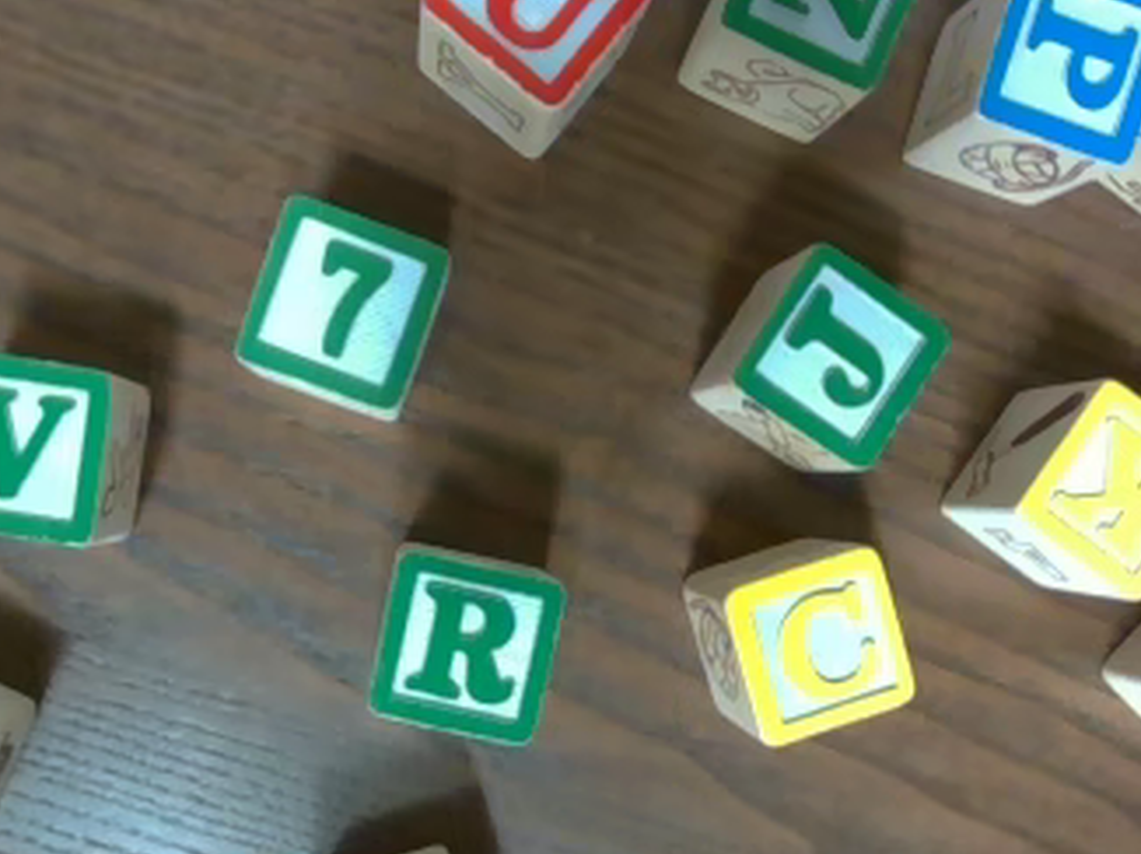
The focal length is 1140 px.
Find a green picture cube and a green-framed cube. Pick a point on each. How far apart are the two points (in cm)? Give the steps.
Green picture cube: pixel (33, 467), depth ≈ 19.2 cm
Green-framed cube: pixel (344, 313), depth ≈ 19.3 cm
Offset across the image ≈ 5.9 cm
Depth offset = 19.3 − 19.2 = 0.1 cm
Straight-line distance = √(offset across the image² + depth offset²) = √(5.9² + 0.1²) = 5.9 cm
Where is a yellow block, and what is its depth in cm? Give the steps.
Pixel: (824, 666)
Opposite edges: (793, 568), (845, 724)
Span in the image = √((845 − 793)² + (724 − 568)²) = 164 px
Physical span ≈ 3.0 cm
Depth = focal length × physical span / span in the image = 1140 × 3.0 / 164 = 20.9 cm
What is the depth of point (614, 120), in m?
0.222
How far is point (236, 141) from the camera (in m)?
0.219
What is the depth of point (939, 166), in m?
0.221
